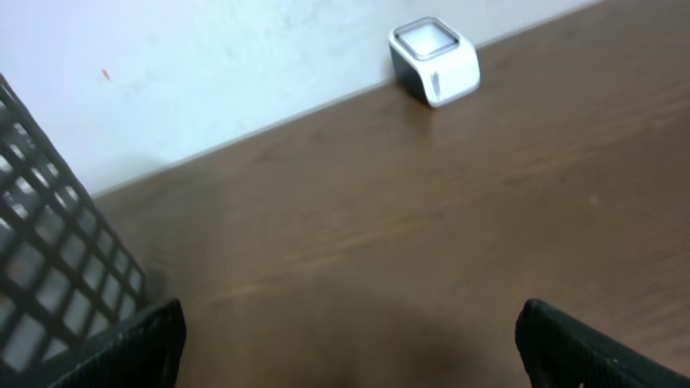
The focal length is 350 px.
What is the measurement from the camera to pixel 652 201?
0.906 ft

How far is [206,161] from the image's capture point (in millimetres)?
571

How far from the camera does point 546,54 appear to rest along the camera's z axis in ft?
1.718

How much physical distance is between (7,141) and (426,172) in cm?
34.1

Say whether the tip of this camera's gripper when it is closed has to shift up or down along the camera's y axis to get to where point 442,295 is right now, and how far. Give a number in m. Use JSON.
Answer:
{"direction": "down", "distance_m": 0.044}

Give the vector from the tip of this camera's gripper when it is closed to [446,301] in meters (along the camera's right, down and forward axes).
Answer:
(0.075, 0.046, 0.165)

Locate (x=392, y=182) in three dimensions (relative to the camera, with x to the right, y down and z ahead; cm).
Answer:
(5.0, -1.2, 38.8)

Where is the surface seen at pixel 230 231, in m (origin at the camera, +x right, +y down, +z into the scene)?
(-0.136, 0.043, 0.406)

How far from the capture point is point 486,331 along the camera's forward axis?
9.26 inches

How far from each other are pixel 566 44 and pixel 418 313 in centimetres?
50.3

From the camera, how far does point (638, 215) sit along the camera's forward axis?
0.270 metres

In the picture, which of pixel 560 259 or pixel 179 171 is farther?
pixel 179 171

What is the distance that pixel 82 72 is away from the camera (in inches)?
19.69

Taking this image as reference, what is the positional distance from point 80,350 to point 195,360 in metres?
0.252

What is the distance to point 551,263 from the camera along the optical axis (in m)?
0.259

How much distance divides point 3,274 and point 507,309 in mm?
298

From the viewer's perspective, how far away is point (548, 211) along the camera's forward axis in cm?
29.7

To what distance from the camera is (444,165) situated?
0.386m

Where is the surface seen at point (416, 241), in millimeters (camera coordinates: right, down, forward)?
(62, 43, 313)

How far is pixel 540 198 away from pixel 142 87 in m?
0.556

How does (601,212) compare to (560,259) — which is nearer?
(560,259)

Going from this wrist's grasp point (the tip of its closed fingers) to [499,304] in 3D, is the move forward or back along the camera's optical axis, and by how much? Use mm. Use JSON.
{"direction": "forward", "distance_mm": 151}

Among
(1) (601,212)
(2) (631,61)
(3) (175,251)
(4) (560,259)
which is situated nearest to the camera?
(4) (560,259)

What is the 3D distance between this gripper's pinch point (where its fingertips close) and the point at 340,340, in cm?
18.1

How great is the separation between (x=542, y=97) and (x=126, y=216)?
0.589m

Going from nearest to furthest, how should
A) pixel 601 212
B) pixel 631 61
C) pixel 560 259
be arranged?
pixel 560 259
pixel 601 212
pixel 631 61

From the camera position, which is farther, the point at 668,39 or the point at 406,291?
the point at 668,39
